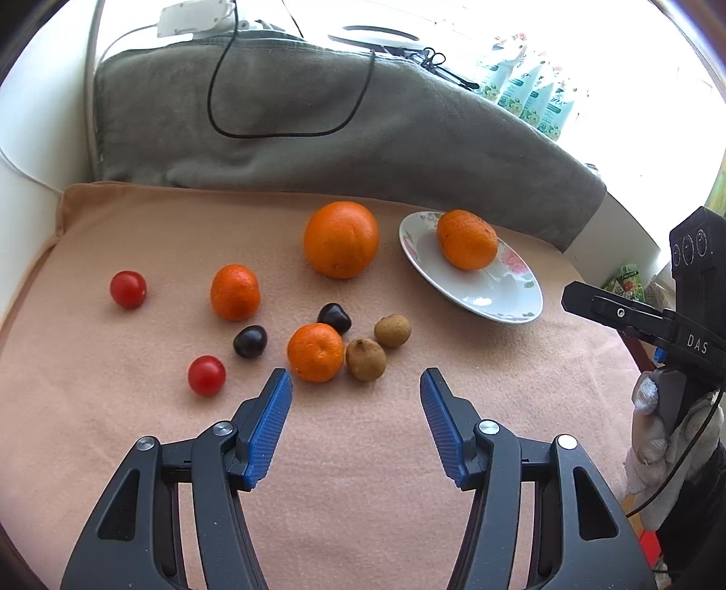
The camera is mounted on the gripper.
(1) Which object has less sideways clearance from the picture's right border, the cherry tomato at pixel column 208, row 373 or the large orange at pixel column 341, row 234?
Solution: The large orange
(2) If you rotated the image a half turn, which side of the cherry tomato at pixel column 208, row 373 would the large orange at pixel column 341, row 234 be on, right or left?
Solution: Left
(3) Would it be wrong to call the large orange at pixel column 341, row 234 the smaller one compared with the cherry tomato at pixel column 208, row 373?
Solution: Yes
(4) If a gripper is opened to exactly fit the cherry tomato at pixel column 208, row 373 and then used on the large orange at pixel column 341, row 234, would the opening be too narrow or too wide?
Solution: Too narrow
